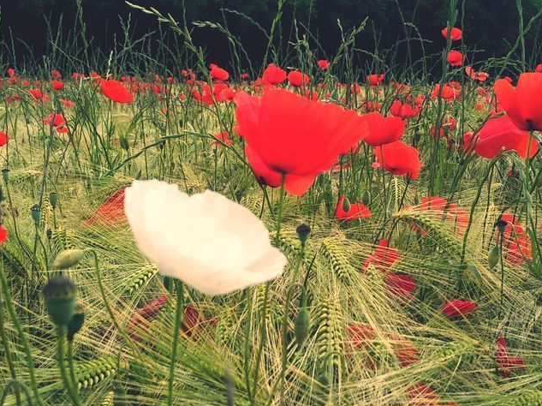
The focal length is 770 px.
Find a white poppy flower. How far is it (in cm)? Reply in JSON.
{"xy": [200, 238], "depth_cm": 27.6}
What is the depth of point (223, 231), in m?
0.286
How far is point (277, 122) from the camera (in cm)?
37.6
